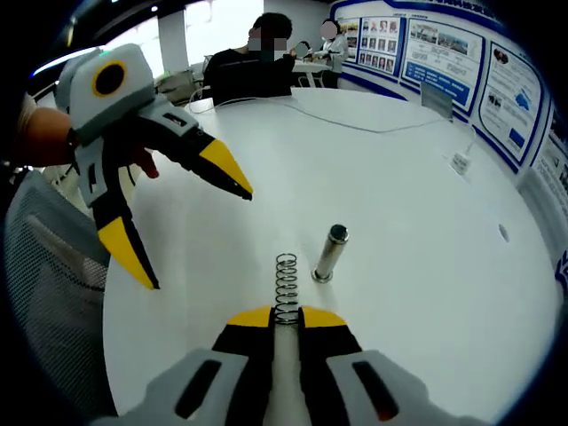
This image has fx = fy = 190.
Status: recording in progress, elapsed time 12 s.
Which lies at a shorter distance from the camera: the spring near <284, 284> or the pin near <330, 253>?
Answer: The pin.
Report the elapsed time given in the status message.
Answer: 12 s
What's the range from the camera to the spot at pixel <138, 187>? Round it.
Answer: About 21 cm.
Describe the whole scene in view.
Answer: A gripper with yellow-and-black tips is at a white table, with a coiled metal spring at its tips and a metal cylinder standing nearby. Another similar gripper is on the left, by someone's hand. In the background there are people and a wall with blue-and-white display panels.
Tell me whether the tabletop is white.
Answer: Yes, the tabletop is white.
